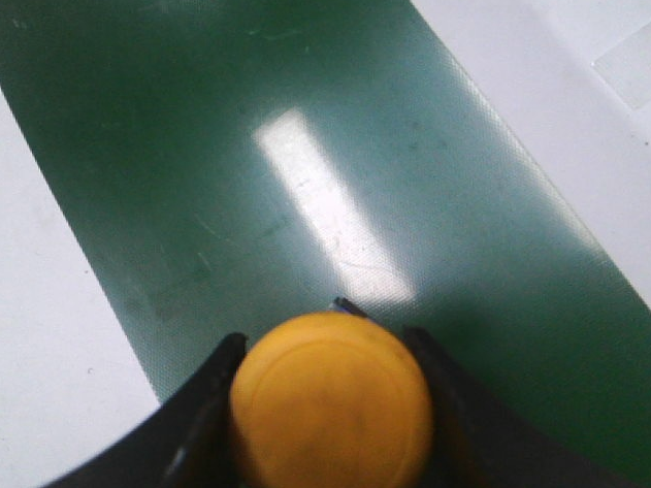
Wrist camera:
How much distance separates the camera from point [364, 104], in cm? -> 18.1 centimeters.
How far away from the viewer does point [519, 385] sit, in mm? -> 160 millimeters.
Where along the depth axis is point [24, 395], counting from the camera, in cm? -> 25.6 centimeters.
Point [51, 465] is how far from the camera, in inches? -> 9.8 inches.
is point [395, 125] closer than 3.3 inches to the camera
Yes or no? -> No.
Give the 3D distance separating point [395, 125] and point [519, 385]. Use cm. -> 9.4 centimeters.
